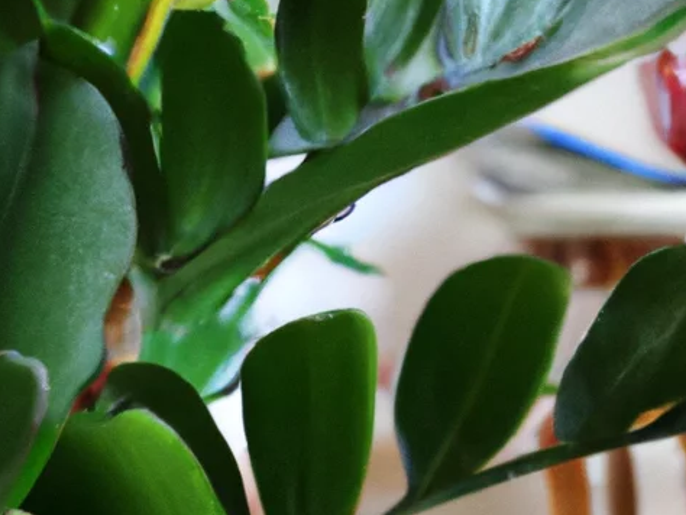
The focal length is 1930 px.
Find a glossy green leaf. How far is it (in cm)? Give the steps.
Location: (363, 175)
Edges: (159, 292), (611, 58)
Span in pixels = sqrt((611 - 159)**2 + (292 - 58)**2) = 509 px
Physical span ~ 13.4 cm
Distance = focal length * physical span / span in pixels = 1930 * 13.4 / 509 = 50.8 cm
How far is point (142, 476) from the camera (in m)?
0.452
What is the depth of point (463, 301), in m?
0.489
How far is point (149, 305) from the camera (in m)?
0.523
